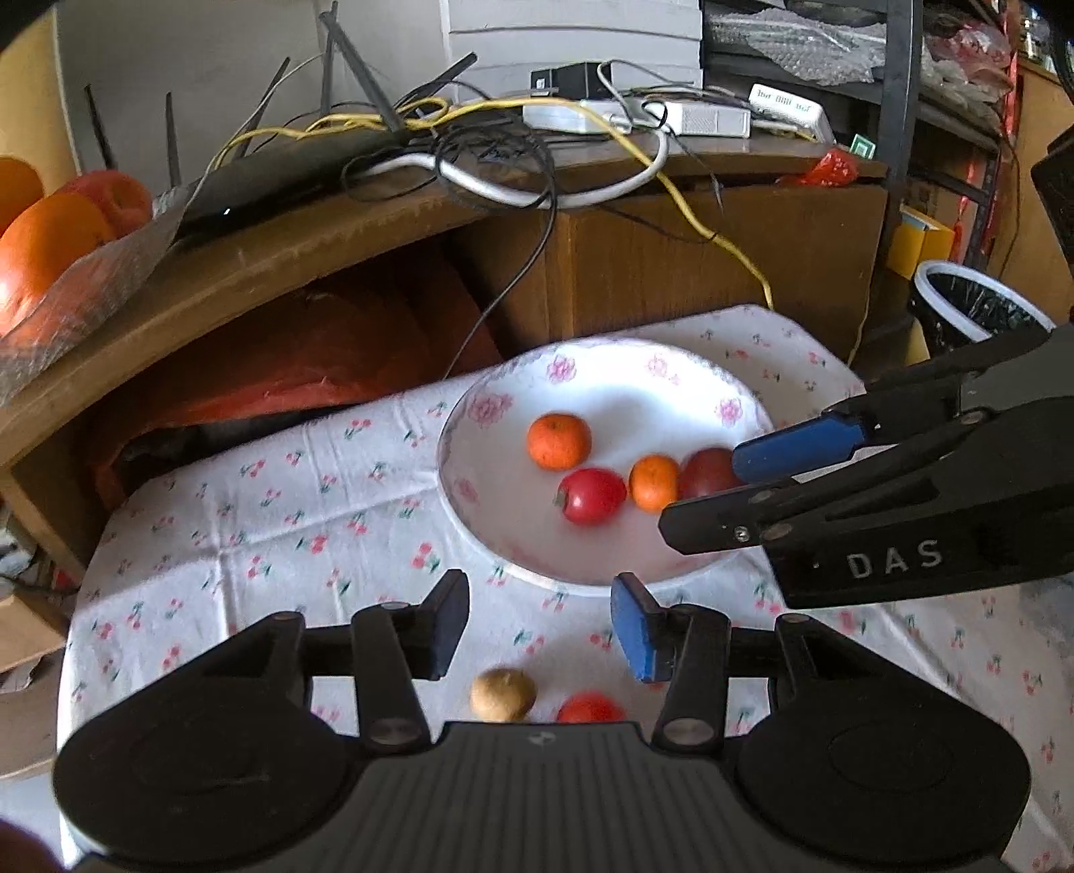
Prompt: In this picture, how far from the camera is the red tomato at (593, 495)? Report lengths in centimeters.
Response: 23.9 cm

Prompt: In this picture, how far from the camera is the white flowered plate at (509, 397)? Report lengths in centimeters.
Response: 30.6 cm

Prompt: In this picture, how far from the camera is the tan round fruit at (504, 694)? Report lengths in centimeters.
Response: 18.0 cm

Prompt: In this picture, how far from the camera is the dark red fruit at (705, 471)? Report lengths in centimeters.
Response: 21.3 cm

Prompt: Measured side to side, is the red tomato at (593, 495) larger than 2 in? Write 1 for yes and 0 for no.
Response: 0

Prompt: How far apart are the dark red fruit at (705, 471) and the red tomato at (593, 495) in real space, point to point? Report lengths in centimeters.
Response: 5.6 cm

